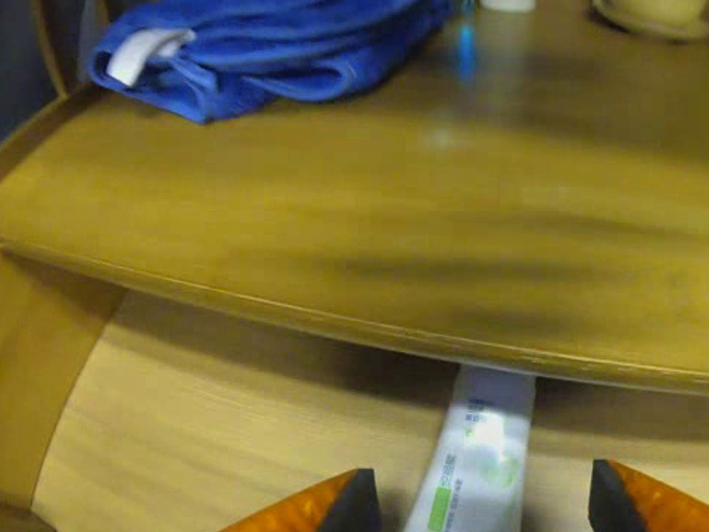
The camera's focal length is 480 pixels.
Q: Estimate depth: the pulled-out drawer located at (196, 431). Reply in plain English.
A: The camera is separated from the pulled-out drawer located at (196, 431) by 0.21 m.
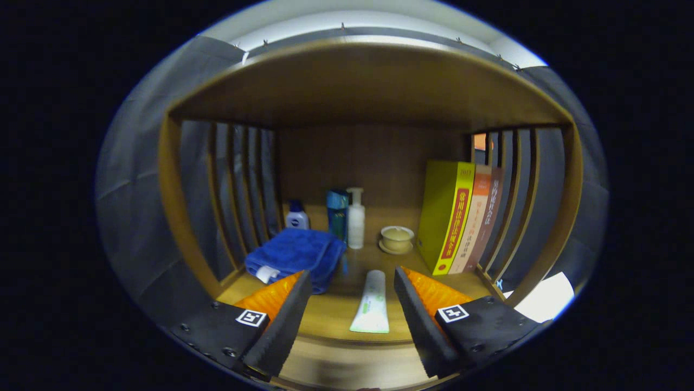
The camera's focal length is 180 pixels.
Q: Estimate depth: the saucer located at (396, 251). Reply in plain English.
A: The camera is separated from the saucer located at (396, 251) by 0.50 m.
